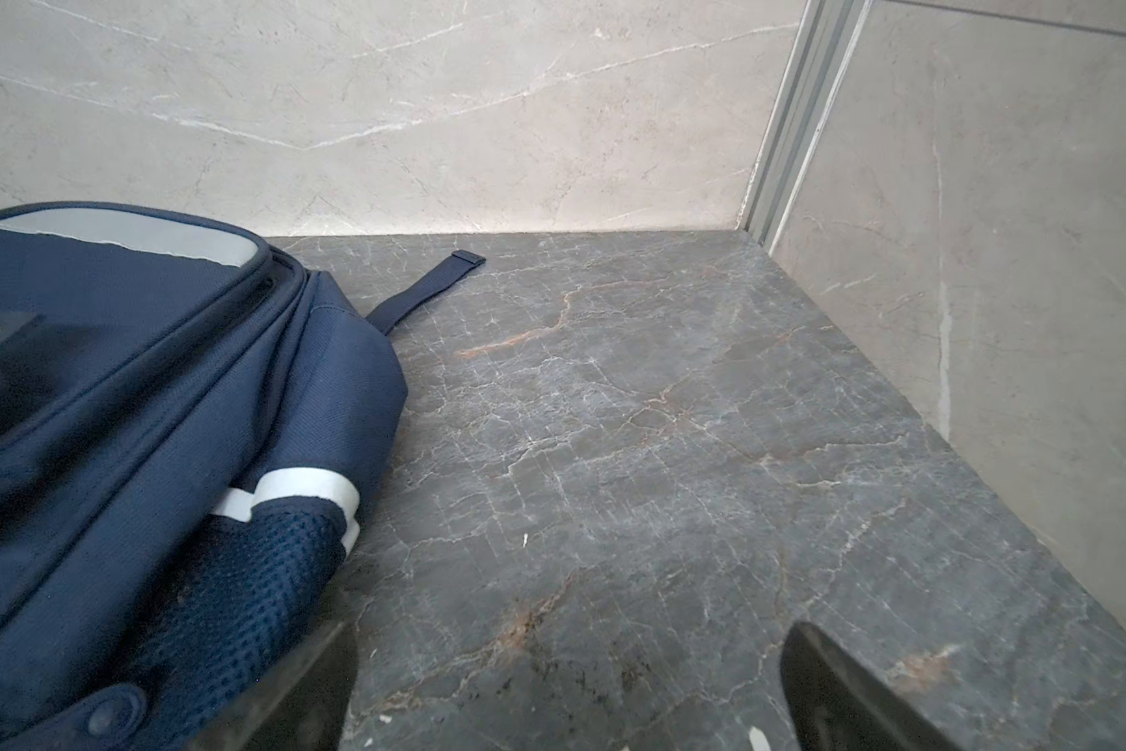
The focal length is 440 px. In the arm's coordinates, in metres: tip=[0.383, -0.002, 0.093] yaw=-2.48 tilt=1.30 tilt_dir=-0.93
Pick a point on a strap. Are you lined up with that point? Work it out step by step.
Strap: pixel (449, 272)
Where the gripper would land if lowered vertically: (552, 739)
Offset right in the picture: about -0.090 m
Offset up in the picture: about 0.285 m
Picture right, in the arm's axes = (cos(yaw), sin(yaw)) = (cos(-2.48), sin(-2.48)) = (-0.789, -0.614)
Picture up, in the arm's axes = (-sin(yaw), cos(yaw)) = (0.614, -0.789)
Move = offset right * picture right + offset up * picture up = -0.090 * (-0.789, -0.614) + 0.285 * (0.614, -0.789) = (0.246, -0.170) m
Goal = tip + move = (0.383, -0.002) + (0.246, -0.170) = (0.629, -0.172) m
Distance to move = sqrt(0.246^2 + (-0.170)^2) = 0.299 m
Lined up (within 0.02 m)? 0.299 >= 0.02, so no
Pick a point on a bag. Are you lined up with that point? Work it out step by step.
Bag: pixel (192, 392)
Where the gripper would land if lowered vertically: (552, 739)
Offset right in the picture: about -0.140 m
Offset up in the picture: about 0.087 m
Picture right, in the arm's axes = (cos(yaw), sin(yaw)) = (cos(-2.48), sin(-2.48)) = (-0.789, -0.614)
Picture up, in the arm's axes = (-sin(yaw), cos(yaw)) = (0.614, -0.789)
Move = offset right * picture right + offset up * picture up = -0.140 * (-0.789, -0.614) + 0.087 * (0.614, -0.789) = (0.164, 0.017) m
Goal = tip + move = (0.383, -0.002) + (0.164, 0.017) = (0.547, 0.015) m
Distance to move = sqrt(0.164^2 + 0.017^2) = 0.165 m
Lined up (within 0.02 m)? 0.165 >= 0.02, so no
